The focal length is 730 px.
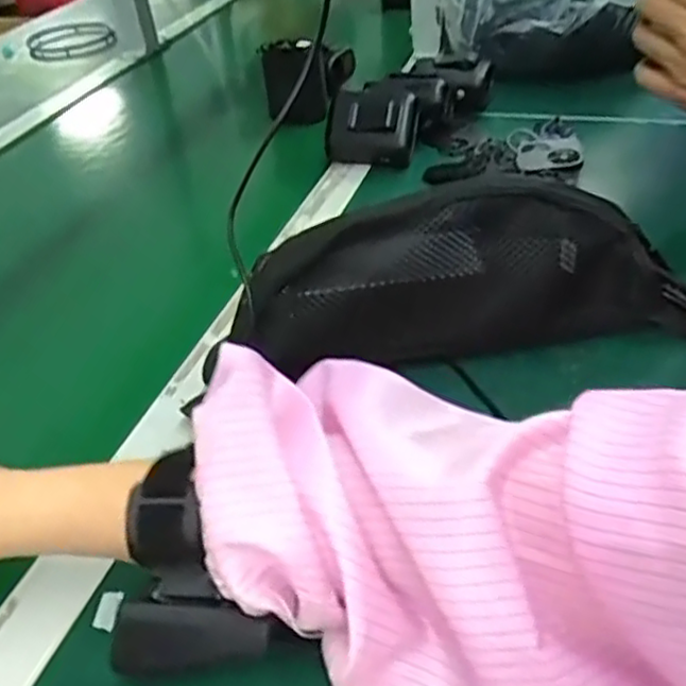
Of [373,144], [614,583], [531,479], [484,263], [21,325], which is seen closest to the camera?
[614,583]

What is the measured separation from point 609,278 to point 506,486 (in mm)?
240

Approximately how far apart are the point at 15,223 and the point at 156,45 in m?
0.334

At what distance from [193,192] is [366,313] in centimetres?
81.4

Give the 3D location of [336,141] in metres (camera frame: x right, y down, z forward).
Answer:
(-0.007, -0.192, 0.696)

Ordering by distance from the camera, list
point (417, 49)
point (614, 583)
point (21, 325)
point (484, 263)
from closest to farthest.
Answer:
point (614, 583) < point (484, 263) < point (417, 49) < point (21, 325)

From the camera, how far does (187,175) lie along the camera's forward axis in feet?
3.898

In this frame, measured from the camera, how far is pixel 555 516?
0.830 ft

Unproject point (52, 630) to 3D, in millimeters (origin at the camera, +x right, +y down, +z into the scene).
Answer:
(-139, 138, 349)

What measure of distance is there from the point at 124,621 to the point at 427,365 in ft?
0.790

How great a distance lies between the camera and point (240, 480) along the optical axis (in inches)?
11.22

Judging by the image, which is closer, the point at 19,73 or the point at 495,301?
the point at 495,301

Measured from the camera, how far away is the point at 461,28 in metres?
0.835

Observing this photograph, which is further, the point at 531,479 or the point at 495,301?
the point at 495,301

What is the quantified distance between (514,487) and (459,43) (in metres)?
0.725

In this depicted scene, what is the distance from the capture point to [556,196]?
443mm

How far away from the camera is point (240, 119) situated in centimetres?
140.5

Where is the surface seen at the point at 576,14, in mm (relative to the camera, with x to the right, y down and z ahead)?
(257, -363, 805)

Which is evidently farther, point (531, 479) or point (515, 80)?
point (515, 80)

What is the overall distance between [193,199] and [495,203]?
84.0 centimetres

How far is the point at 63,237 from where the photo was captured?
1.037m

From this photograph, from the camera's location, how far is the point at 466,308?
1.539 ft

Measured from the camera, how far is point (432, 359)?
0.473 m
